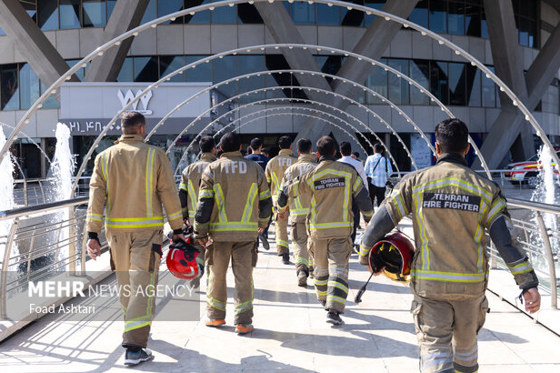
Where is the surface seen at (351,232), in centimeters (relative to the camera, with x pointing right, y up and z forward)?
(80, -52, 619)

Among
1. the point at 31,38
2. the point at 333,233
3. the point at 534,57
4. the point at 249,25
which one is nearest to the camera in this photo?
the point at 333,233

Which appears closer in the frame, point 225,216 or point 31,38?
point 225,216

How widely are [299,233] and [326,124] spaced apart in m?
19.9

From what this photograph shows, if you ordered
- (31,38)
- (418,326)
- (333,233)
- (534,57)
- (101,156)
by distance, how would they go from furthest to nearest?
(534,57)
(31,38)
(333,233)
(101,156)
(418,326)

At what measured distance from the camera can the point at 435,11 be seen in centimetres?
3268

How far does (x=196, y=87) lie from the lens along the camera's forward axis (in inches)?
752

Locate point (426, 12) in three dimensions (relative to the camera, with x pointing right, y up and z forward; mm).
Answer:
(8681, 10293, 32523)

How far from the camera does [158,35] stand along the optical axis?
1184 inches

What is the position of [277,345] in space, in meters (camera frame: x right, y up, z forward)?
(-0.02, -1.52, 5.26)

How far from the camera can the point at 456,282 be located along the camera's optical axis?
3.36 metres

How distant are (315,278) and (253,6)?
85.8ft

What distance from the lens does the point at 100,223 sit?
16.4 feet

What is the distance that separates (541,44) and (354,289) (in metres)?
35.8

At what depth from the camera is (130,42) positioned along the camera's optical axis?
25.9 metres

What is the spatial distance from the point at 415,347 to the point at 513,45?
2738 centimetres

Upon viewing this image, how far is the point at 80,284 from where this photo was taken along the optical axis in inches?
287

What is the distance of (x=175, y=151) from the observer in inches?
921

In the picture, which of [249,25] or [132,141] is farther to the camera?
[249,25]

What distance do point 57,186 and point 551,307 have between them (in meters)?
23.4

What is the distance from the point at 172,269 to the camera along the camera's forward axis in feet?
17.1

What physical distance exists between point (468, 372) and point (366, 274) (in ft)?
17.8
